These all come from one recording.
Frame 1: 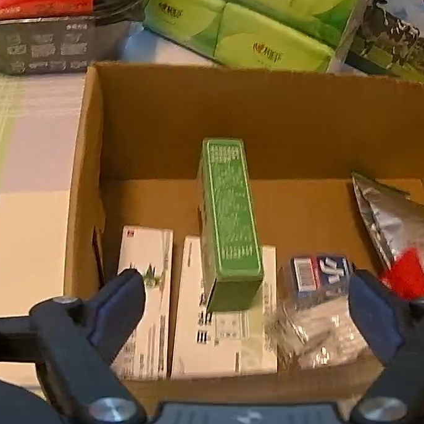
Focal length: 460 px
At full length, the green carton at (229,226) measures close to 13 cm.
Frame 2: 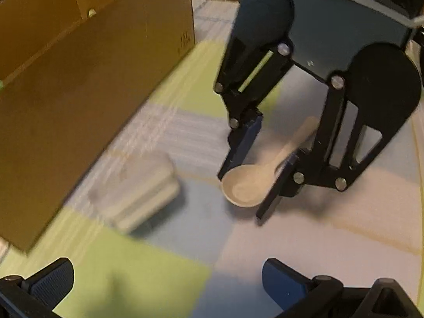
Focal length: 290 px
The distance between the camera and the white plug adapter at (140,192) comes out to 19 cm.
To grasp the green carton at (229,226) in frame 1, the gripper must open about 3 cm.
